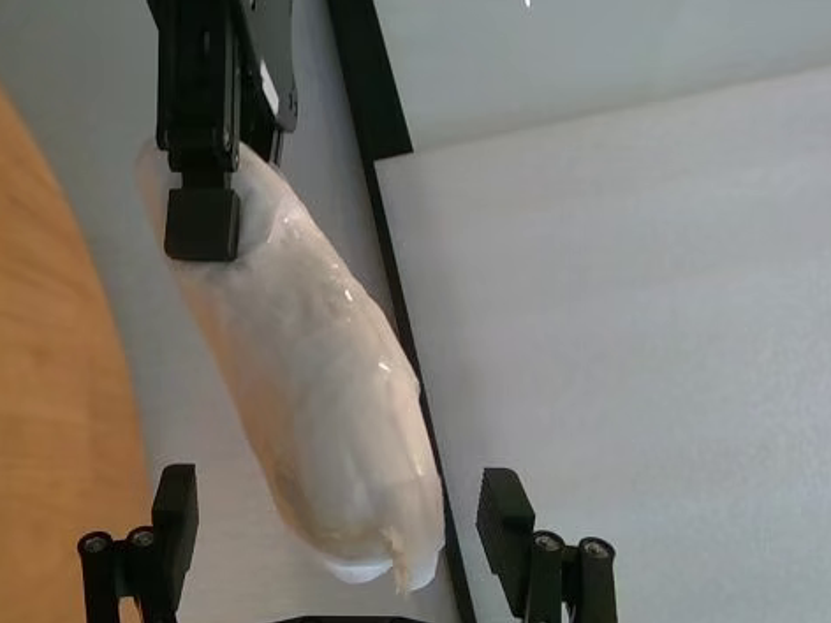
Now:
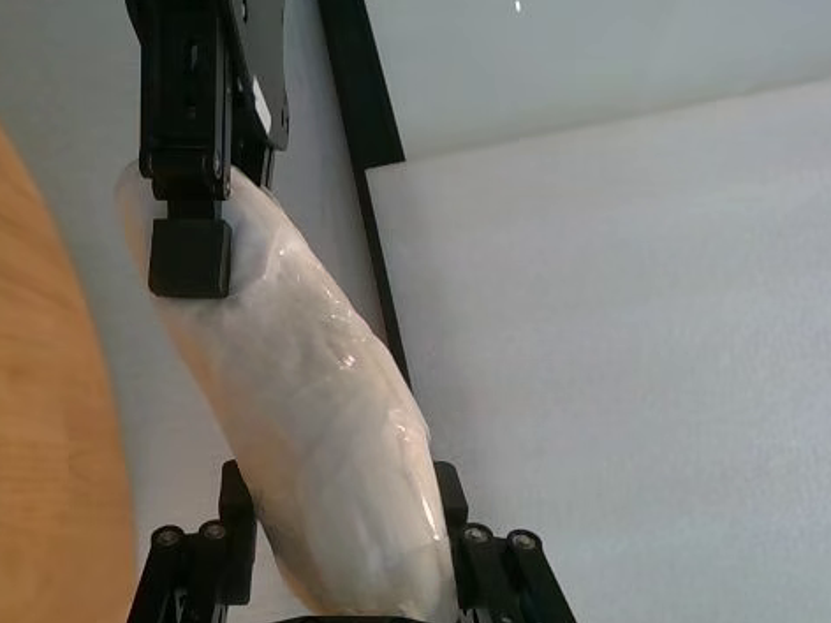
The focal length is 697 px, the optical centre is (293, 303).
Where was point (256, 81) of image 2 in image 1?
[263, 64]
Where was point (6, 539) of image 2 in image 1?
[33, 512]
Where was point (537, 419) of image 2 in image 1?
[544, 401]
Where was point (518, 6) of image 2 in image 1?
[528, 2]
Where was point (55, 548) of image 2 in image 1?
[79, 523]
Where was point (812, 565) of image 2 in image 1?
[814, 539]
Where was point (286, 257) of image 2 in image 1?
[289, 225]
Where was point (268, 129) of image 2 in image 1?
[276, 110]
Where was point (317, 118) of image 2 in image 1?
[327, 112]
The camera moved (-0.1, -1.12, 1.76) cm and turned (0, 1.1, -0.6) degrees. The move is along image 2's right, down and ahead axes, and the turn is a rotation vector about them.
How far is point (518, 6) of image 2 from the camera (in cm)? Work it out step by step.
Same point in image 1: (528, 2)
Lens distortion: small
With the camera's turn undone = (528, 2) rotated by (0, -1.1, 0.6) degrees = (516, 6)
Parallax in x = 516 - 518 = -2 px, too small to triangulate
Depth by eye ≈ 77.3 cm
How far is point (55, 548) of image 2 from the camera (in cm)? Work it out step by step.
Same point in image 1: (79, 523)
Lens distortion: small
With the camera's turn undone = (79, 523) rotated by (0, -1.1, 0.6) degrees = (62, 522)
Parallax in y = 522 - 548 = -26 px
Pixels from centre = 522 - 303 = 219 px
Depth = (focal length * move down - pixels from centre * move ahead) / parallax = (697 * (-1.12) - 219 * 1.76) / (-26) = (-780.64 - 385.44) / (-26) = -1166.08 / (-26) = 44.8 cm
